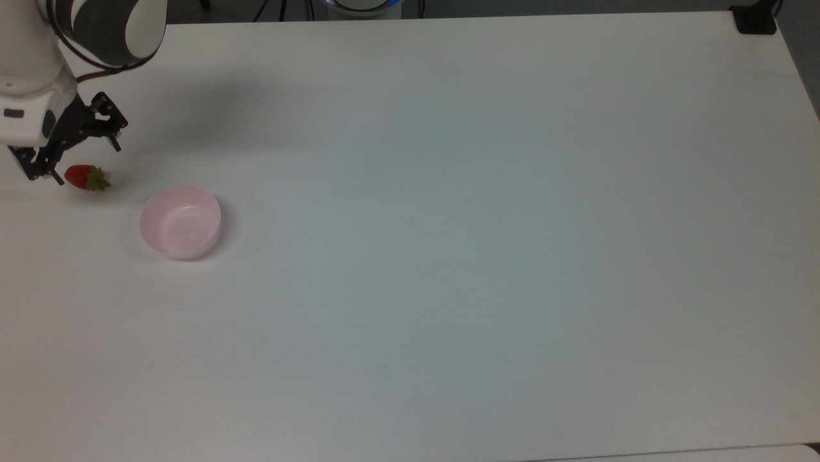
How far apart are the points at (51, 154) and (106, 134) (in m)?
0.07
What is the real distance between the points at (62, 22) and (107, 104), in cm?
18.2
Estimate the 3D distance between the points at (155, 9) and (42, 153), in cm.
30.7
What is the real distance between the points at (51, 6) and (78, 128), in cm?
17.9
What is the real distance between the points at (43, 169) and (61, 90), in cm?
17.1
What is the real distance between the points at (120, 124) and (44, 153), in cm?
10.5
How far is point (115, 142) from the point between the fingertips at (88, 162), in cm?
5.3
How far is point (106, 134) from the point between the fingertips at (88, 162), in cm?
6.6
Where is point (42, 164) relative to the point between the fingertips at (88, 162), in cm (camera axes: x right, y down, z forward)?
-2.7, 1.1, -6.4
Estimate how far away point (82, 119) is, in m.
0.75
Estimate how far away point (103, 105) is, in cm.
79.4
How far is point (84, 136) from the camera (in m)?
0.79
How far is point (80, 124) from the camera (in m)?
0.75
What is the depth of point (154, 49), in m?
0.66
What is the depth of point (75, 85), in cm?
71.1
